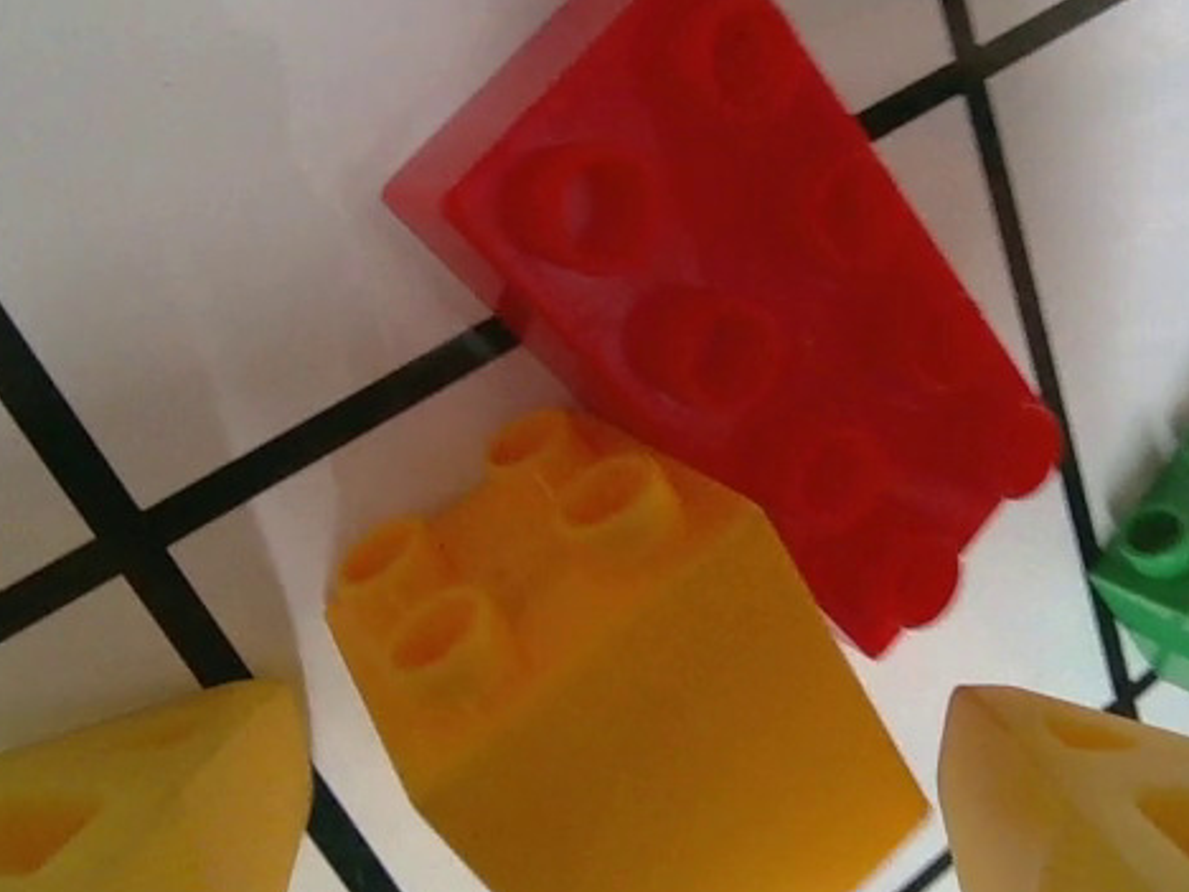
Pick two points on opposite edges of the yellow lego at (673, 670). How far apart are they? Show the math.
True span ~ 3.2 cm
Opposite edges: (449, 844), (797, 575)
Apparent span = sqrt((797 - 449)**2 + (844 - 575)**2) = 440 px
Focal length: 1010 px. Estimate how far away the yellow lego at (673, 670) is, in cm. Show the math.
Distance = focal length * true span / apparent span = 1010 * 3.2 / 440 = 7.3 cm
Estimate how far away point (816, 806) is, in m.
0.08
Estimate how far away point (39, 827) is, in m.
0.07
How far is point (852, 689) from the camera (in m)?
0.08
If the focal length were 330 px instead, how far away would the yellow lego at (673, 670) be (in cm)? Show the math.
Distance = focal length * true span / apparent span = 330 * 3.2 / 440 = 2.4 cm
